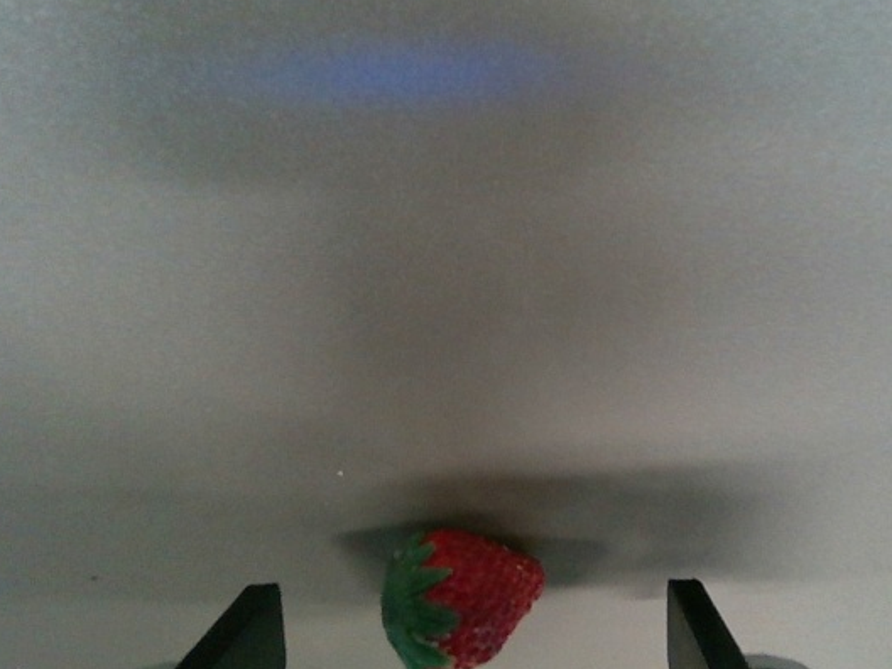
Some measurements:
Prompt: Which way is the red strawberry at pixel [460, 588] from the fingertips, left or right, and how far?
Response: left 0.2 centimetres

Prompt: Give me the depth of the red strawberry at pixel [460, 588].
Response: about 14.0 centimetres

